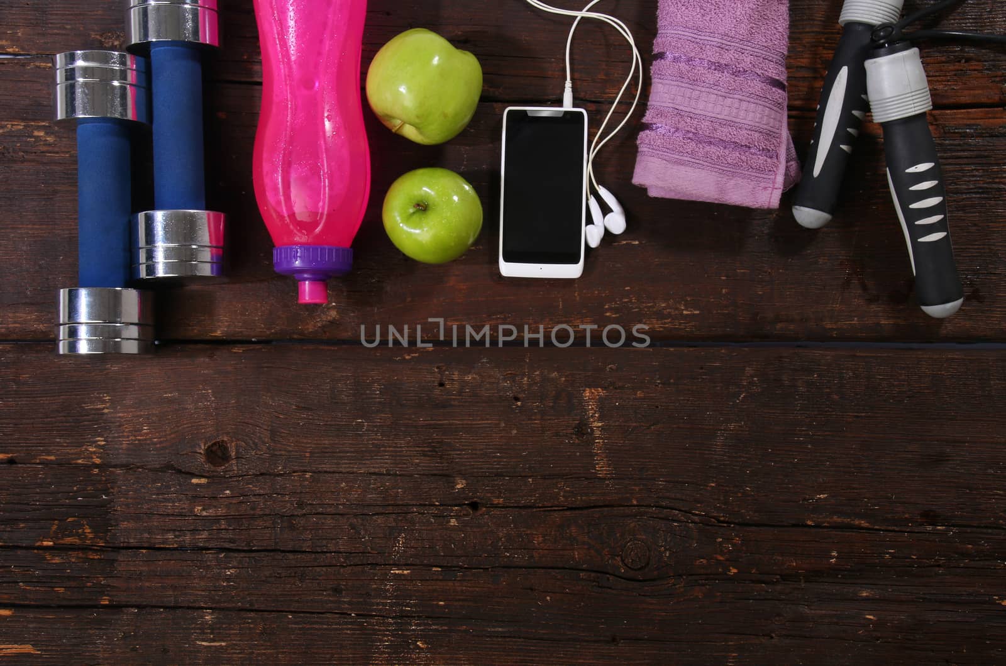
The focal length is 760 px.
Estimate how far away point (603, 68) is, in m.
0.589
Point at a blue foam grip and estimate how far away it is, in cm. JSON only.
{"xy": [105, 201], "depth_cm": 54.5}
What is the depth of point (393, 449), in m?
0.591
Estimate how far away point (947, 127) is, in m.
0.592
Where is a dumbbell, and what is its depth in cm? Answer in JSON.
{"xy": [103, 201], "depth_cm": 54.5}
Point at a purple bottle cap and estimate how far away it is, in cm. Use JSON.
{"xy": [313, 268], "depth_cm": 52.9}
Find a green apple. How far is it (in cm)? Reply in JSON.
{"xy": [424, 87], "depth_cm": 51.9}
